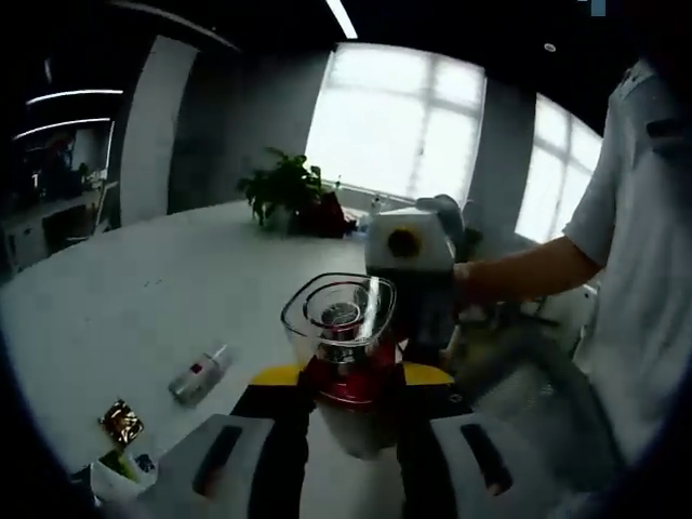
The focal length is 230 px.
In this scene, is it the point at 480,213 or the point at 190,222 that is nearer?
the point at 190,222

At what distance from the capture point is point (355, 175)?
7.459 ft

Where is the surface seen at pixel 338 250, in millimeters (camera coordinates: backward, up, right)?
(-872, 34, -43)

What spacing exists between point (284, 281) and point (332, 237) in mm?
479

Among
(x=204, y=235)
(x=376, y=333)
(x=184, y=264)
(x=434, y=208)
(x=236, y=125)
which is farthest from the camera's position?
(x=236, y=125)

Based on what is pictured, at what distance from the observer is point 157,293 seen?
372mm

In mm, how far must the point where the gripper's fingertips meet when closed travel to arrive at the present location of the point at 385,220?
103

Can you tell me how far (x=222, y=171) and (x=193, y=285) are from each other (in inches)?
105.62

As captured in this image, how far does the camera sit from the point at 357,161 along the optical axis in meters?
2.22

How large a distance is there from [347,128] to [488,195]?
5.307 feet

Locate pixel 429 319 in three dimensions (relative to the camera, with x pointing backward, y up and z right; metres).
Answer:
(-0.156, -0.044, 0.058)

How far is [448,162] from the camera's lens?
2.02 m

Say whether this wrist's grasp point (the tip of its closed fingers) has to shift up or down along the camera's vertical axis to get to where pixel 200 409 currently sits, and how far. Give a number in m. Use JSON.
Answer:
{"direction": "down", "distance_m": 0.143}

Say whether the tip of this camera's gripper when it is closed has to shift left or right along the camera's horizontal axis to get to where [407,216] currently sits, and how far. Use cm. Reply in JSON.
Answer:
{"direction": "right", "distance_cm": 4.6}

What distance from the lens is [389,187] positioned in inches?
88.32

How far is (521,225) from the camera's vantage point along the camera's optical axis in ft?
6.45

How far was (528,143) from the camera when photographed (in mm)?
1677

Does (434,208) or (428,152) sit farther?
(428,152)

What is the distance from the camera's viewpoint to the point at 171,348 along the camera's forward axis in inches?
10.49

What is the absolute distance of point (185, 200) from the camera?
2.67 m

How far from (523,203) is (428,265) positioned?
2571 millimetres

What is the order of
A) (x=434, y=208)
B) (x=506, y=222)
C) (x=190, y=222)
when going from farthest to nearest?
1. (x=506, y=222)
2. (x=190, y=222)
3. (x=434, y=208)

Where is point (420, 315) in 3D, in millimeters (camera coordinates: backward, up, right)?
(-164, -42, 53)

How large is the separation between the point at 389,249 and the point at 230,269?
0.51 meters

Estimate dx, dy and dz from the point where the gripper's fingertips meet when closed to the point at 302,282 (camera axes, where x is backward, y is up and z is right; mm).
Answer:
(-455, -10, -122)

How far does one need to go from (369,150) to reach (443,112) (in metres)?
0.91

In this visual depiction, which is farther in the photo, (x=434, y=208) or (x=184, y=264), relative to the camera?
(x=184, y=264)
